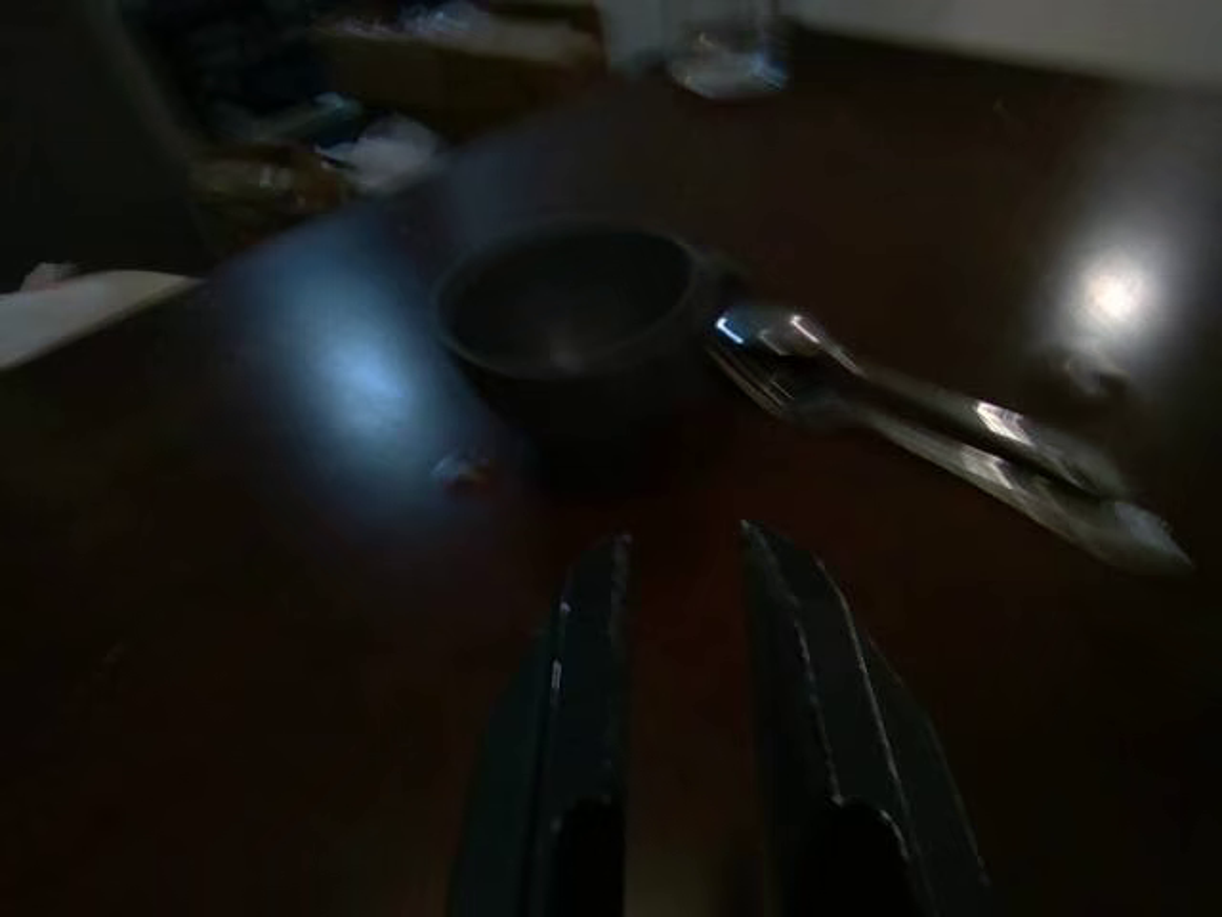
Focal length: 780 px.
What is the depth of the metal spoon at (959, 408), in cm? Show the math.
Physical size: about 16.0 cm
Edge pixels: (725, 310), (1122, 476)
Size in the image = sqrt((1122 - 725)^2 + (476 - 310)^2) = 430 px
Depth = focal length * physical size / size in the image = 780 * 16.0 / 430 = 29.0 cm
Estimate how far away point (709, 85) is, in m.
0.539
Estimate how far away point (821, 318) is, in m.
0.337
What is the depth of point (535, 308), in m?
0.294
